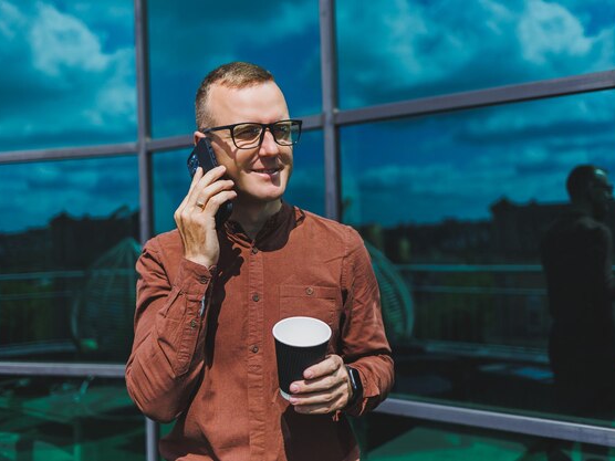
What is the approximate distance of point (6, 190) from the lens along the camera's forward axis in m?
4.22

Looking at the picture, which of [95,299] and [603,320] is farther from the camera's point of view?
[95,299]

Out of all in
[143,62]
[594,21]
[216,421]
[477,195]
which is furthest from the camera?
[477,195]

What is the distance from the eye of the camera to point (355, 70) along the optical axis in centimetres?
345

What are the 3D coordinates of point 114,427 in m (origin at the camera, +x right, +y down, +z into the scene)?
(-1.17, 1.19, 4.03)

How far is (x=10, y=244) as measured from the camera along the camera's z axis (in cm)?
425

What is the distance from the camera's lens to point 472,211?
4.65 metres

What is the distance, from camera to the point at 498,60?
3308 mm

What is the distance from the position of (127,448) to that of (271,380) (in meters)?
2.58

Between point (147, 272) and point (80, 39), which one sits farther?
point (80, 39)

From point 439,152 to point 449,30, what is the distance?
931mm

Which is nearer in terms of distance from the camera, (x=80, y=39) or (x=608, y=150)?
(x=608, y=150)

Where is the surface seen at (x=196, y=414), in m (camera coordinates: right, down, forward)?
(-0.30, 0.49, 1.79)

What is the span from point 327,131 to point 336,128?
5 centimetres

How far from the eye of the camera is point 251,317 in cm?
182

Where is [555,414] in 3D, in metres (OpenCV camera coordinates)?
(1.07, 0.79, 2.84)

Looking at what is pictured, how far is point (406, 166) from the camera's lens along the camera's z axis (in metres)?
4.22

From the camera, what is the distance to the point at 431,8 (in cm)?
341

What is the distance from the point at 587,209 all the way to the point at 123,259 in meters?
2.63

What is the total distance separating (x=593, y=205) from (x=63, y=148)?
2.97 metres

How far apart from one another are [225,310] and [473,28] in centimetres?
225

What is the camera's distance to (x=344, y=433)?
1.90 m

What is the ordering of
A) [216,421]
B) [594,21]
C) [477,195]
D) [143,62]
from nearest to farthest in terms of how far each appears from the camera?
[216,421] → [594,21] → [143,62] → [477,195]
